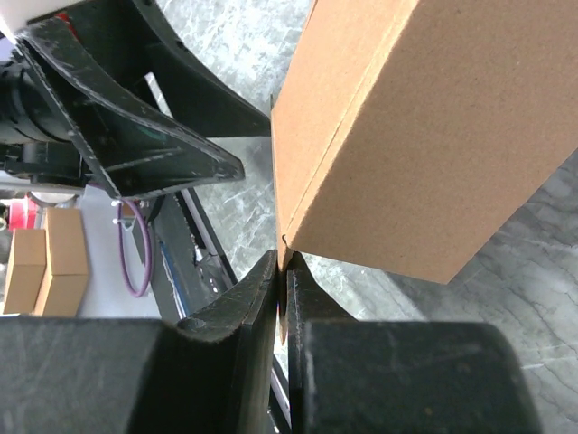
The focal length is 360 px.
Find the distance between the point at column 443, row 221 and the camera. 11.8 cm
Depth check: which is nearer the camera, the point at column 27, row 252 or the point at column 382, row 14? the point at column 382, row 14
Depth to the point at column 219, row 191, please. 34.3 cm
